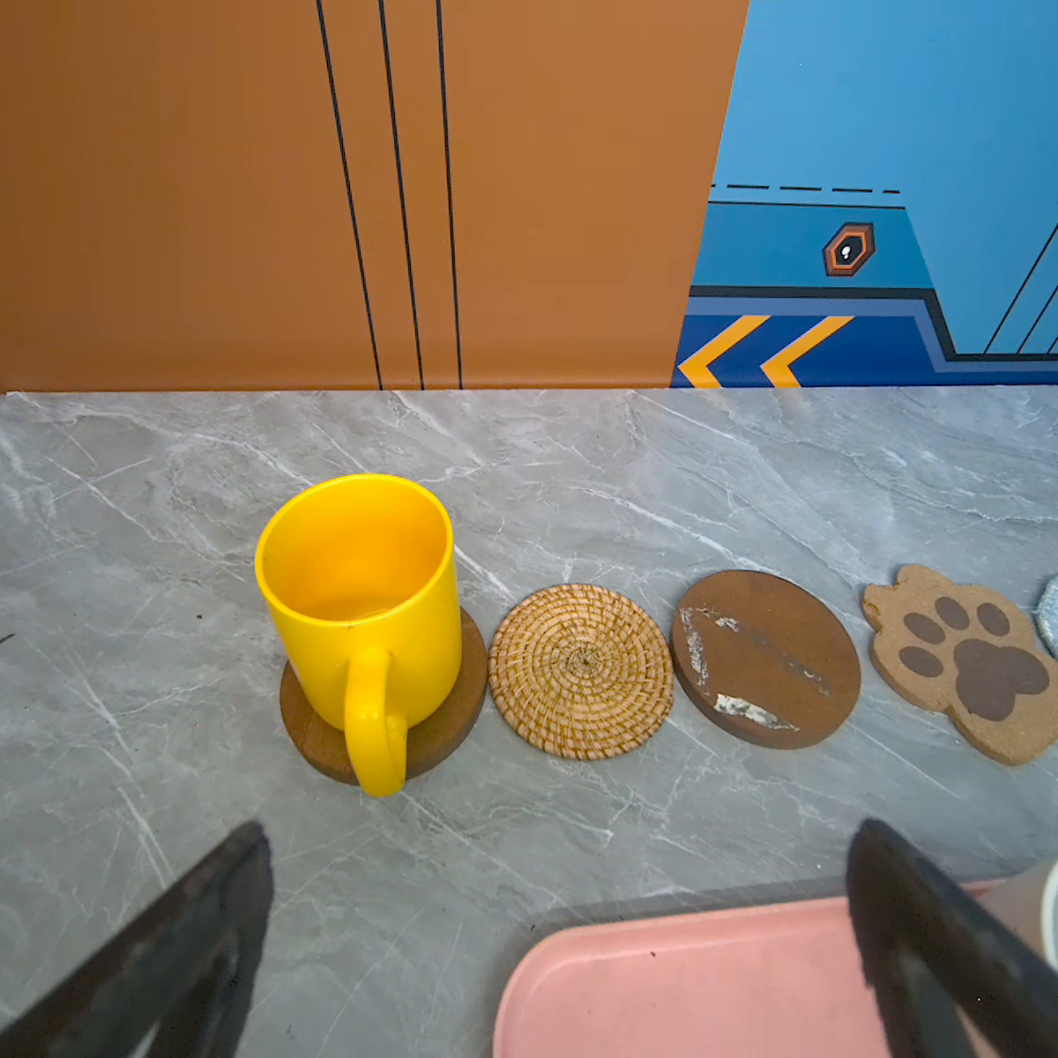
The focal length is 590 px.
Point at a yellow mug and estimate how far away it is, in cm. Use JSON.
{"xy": [356, 575], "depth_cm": 30.6}
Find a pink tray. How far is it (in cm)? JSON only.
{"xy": [720, 982], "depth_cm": 24.7}
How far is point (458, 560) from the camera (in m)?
0.394
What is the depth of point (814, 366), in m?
0.587
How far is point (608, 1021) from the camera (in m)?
0.235
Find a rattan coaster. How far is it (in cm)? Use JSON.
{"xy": [579, 659], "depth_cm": 34.4}
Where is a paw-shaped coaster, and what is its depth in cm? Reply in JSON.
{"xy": [956, 651], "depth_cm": 36.1}
